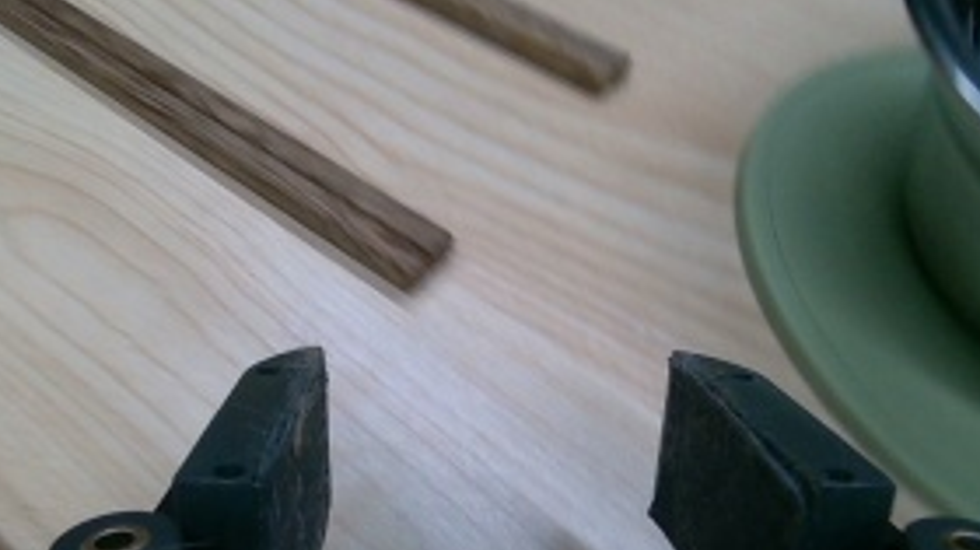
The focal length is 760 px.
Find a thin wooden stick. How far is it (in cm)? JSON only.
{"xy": [323, 197], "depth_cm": 14.8}
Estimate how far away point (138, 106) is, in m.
0.161
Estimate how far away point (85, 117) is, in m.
0.162
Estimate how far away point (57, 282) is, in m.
0.138
